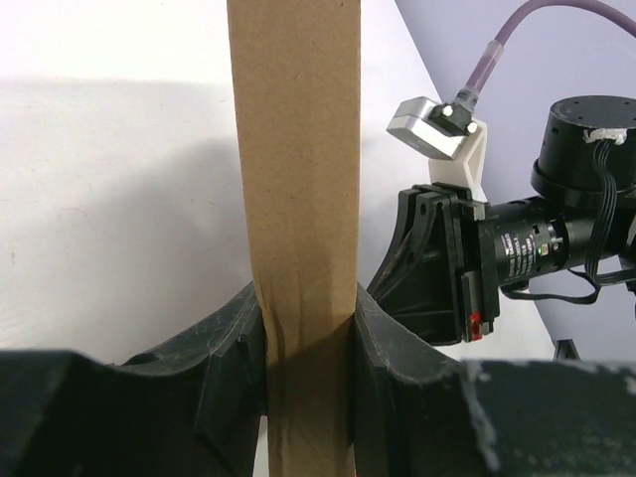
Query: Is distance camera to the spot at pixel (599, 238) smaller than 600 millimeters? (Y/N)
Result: Y
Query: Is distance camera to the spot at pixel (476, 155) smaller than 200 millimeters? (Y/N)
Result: N
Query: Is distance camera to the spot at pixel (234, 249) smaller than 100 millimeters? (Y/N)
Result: N
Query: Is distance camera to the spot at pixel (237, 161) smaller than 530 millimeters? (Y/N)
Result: Y
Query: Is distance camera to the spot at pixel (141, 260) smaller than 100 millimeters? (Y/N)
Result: N
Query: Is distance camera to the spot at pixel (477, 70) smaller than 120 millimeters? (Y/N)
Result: N
